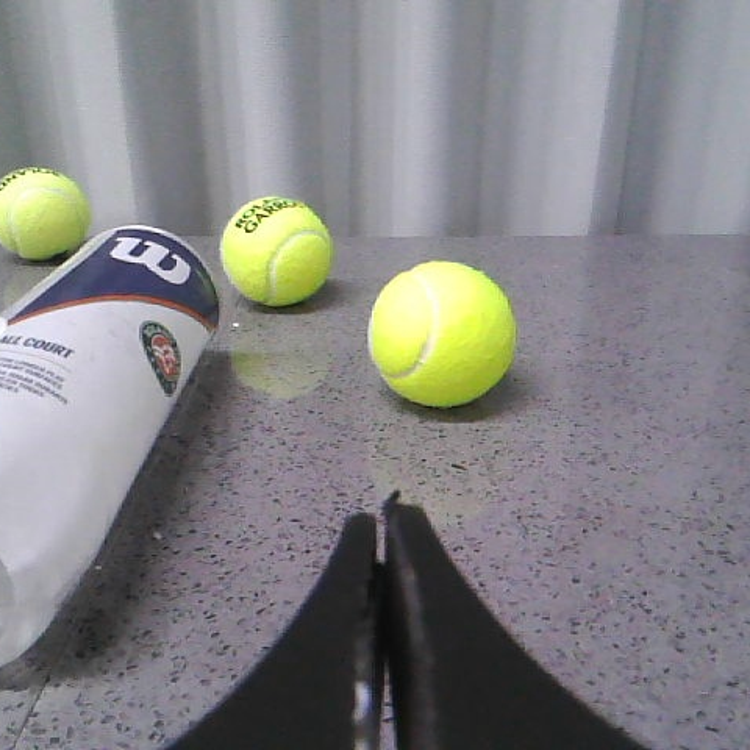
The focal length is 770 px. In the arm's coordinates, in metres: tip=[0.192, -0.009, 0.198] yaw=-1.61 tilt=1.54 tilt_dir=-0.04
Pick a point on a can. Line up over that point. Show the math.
Can: at (33, 438)
Going straight down, the gripper lands: below the picture
Offset right in the picture ≈ -0.096 m
Offset up in the picture ≈ 0.091 m
Picture right, in the arm's axes = (cos(yaw), sin(yaw)) = (cos(-1.61), sin(-1.61)) = (-0.039, -0.999)
Picture up, in the arm's axes = (-sin(yaw), cos(yaw)) = (0.999, -0.039)
Move = offset right · picture right + offset up · picture up = -0.096 · (-0.039, -0.999) + 0.091 · (0.999, -0.039) = (0.095, 0.092) m
New position = tip + move = (0.192, -0.009) + (0.095, 0.092) = (0.287, 0.083) m
Length of the move = √(0.095² + 0.092²) = 0.132 m
Lined up before moving (within 0.02 m)? 0.132 ≥ 0.02, so no
